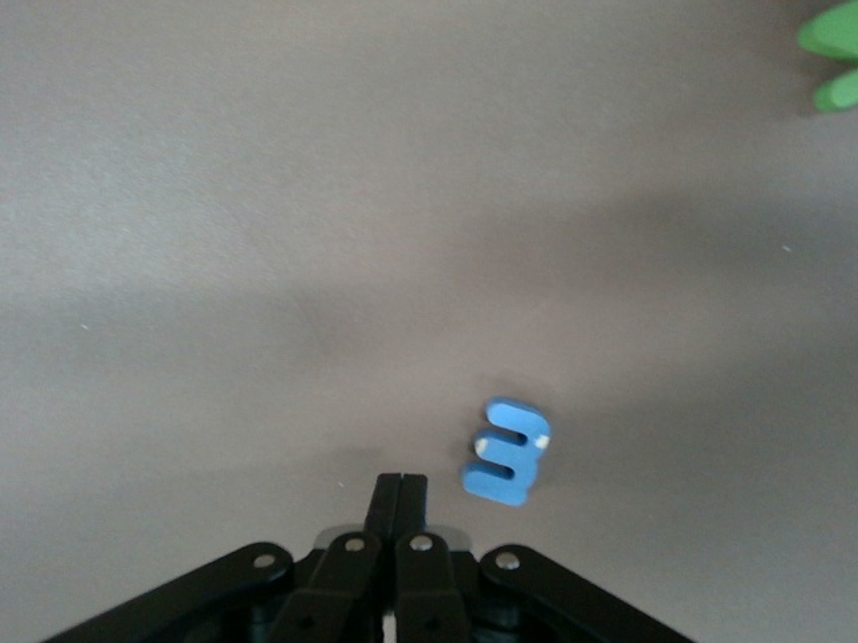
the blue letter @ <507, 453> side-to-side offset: Right: 3.7 cm
